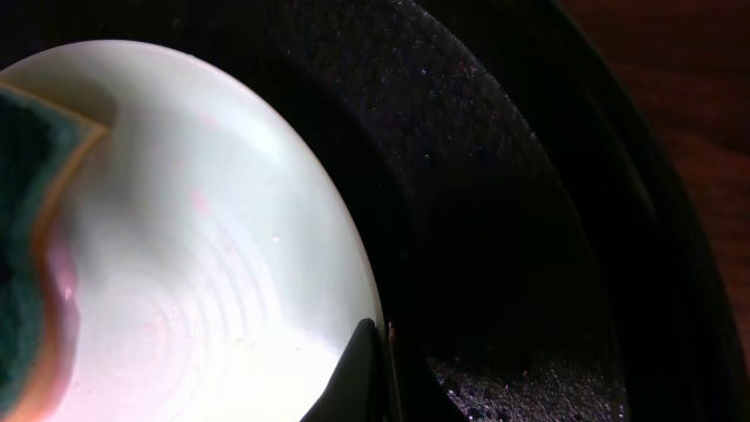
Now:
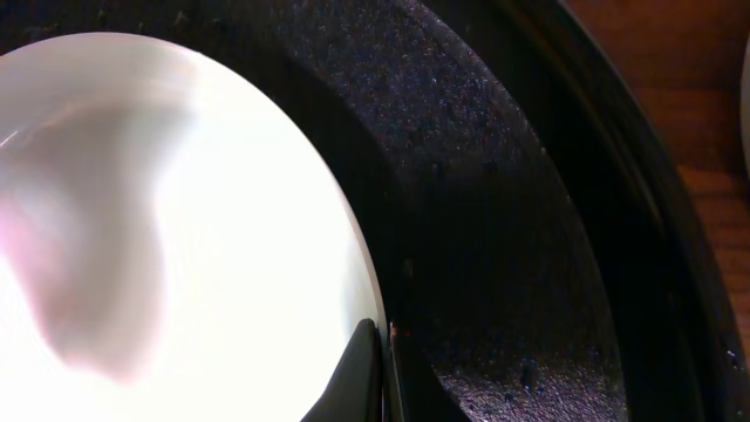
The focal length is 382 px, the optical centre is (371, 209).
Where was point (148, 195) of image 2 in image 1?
[187, 172]
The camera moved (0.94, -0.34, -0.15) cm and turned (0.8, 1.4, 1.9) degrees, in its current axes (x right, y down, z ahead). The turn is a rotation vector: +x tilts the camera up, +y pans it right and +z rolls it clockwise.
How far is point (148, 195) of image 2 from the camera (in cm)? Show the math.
In image 1: (187, 172)
Lens distortion: small
Without the rotation = (187, 172) rotated by (-0.8, -1.4, -1.9) degrees = (175, 183)
Disparity in x = 175 - 148 = 27 px
Pixels from centre = 175 - 371 = -196 px
Depth = (focal length * move right - pixels from centre * move ahead) / disparity = (382 * 0.94 - (-196) * (-0.15)) / 27 = (359.08 - 29.4) / 27 = 329.68 / 27 = 12.2 cm
